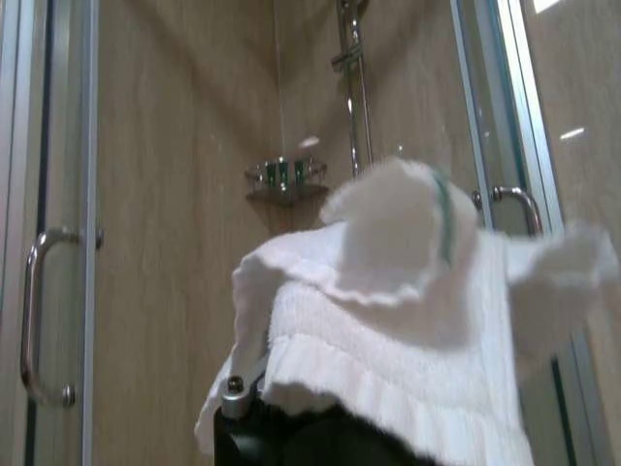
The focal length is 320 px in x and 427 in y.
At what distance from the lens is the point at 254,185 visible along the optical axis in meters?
0.87

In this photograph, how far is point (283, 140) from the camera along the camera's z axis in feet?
3.22

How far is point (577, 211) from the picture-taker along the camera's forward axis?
45.7cm

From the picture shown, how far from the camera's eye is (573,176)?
453 millimetres
